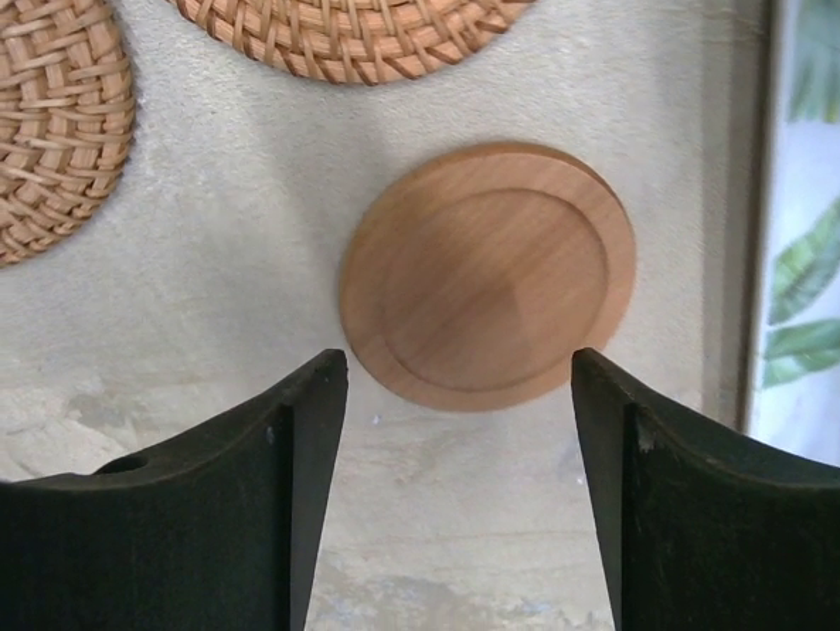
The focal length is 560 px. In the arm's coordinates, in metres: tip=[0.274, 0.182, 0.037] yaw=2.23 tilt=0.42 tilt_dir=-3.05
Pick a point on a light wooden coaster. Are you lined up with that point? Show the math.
Light wooden coaster: at (489, 267)
Where the gripper would land: (443, 319)
Gap right in the picture ≈ 0.014 m
Gap up in the picture ≈ 0.016 m
Picture right, in the arm's axes = (cos(yaw), sin(yaw)) = (cos(2.23), sin(2.23)) = (-0.612, 0.790)
Picture up, in the arm's axes = (-sin(yaw), cos(yaw)) = (-0.790, -0.612)
Move = gap right × picture right + gap up × picture up = 0.014 × (-0.612, 0.790) + 0.016 × (-0.790, -0.612) = (-0.021, 0.001) m
Goal = tip + move = (0.274, 0.182) + (-0.021, 0.001) = (0.253, 0.183) m
Distance to move = √((-0.021)² + 0.001²) = 0.021 m
Lined up (within 0.02 m)? 0.021 ≥ 0.02, so no
